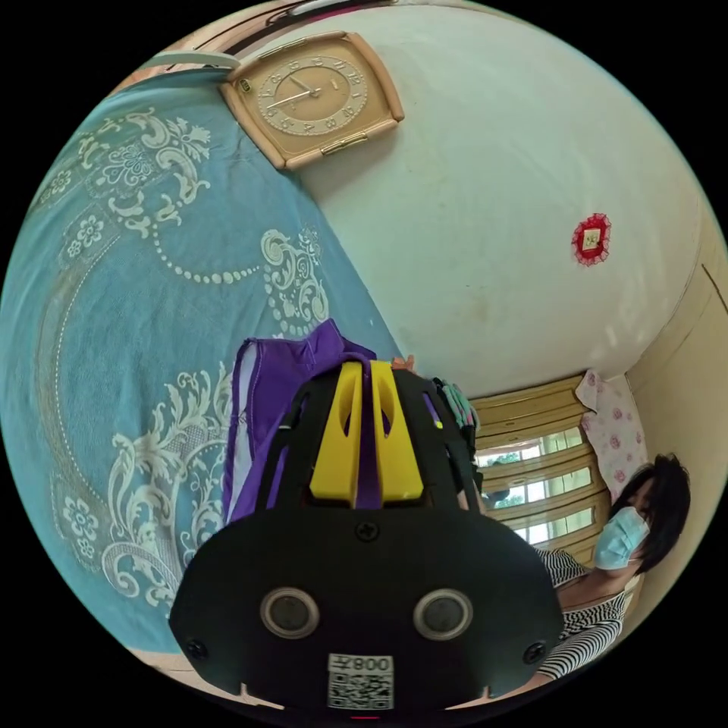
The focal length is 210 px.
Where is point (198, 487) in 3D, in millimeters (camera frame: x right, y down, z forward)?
(-188, 134, 169)

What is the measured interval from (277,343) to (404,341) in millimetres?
941

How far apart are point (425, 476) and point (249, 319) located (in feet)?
1.08

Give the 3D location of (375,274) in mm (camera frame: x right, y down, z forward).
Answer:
(39, -381, 823)

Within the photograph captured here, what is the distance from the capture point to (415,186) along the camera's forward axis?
510mm

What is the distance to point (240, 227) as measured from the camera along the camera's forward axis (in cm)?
28.3

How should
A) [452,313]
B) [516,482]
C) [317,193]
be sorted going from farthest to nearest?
[516,482], [452,313], [317,193]

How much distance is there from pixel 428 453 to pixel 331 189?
755mm

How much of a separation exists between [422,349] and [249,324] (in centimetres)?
109.5

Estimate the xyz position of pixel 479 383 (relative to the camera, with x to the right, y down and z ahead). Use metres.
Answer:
(0.950, 0.129, 1.632)

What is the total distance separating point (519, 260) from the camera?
0.69 m

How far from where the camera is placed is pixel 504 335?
1.11 meters

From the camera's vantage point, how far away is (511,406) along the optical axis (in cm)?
164.8

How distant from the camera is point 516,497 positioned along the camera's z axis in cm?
131.1

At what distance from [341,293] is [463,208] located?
0.52 m

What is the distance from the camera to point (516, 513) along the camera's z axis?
124.4 centimetres

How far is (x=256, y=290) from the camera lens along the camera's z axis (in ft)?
1.04

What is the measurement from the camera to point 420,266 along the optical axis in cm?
78.0

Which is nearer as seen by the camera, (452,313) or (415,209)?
(415,209)

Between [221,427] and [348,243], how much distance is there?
0.72m

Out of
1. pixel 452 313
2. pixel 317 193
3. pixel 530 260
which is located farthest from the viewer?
pixel 452 313

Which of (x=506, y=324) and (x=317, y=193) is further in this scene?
(x=506, y=324)

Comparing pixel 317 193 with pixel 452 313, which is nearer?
pixel 317 193
